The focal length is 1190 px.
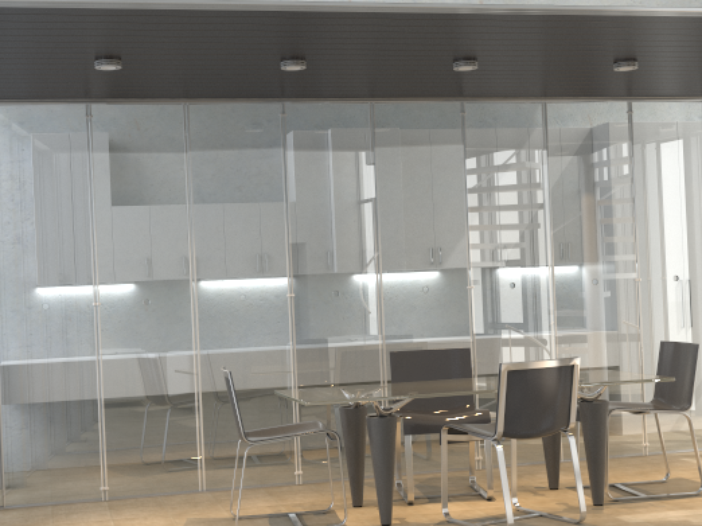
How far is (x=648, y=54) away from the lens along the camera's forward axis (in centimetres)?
731

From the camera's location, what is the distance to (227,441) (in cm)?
821

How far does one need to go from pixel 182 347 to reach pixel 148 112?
1624 mm

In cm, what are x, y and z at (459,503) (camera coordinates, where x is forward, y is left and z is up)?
(732, -67, -148)

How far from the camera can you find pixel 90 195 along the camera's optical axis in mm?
7994

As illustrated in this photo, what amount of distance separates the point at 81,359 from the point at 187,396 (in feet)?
2.50

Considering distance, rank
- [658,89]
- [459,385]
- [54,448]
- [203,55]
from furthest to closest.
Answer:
[658,89]
[54,448]
[459,385]
[203,55]

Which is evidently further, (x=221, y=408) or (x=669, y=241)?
(x=669, y=241)

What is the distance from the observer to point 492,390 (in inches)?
268

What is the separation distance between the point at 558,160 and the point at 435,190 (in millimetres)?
1007

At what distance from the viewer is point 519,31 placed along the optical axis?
6466 millimetres

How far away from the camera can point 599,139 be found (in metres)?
8.97

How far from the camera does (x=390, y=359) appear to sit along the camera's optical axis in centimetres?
793

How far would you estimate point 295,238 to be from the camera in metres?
8.34

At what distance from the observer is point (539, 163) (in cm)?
888

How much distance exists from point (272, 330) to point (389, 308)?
0.87 meters

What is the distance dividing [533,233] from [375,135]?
1.39 m

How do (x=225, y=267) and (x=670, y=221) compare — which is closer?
(x=225, y=267)

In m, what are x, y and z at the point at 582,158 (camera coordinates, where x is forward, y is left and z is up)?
(8.94, -1.73, 0.78)

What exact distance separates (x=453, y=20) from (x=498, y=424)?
2121 millimetres

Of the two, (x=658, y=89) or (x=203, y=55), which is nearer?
(x=203, y=55)

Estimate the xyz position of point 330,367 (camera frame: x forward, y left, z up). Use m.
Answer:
(8.39, 0.15, -0.74)

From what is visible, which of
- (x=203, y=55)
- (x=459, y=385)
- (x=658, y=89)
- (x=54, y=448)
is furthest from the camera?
(x=658, y=89)
